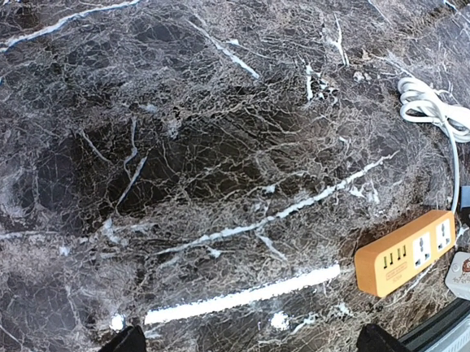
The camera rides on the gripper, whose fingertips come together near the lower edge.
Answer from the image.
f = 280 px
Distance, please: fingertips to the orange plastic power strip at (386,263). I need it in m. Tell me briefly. My estimate: 0.204 m.
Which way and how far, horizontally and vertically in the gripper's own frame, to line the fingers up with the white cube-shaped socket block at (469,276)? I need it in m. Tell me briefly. You'd move 0.305 m to the right and 0.135 m down.
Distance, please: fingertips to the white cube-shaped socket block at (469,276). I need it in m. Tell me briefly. My estimate: 0.370 m.
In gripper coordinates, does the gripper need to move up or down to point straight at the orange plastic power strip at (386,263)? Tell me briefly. Go down.
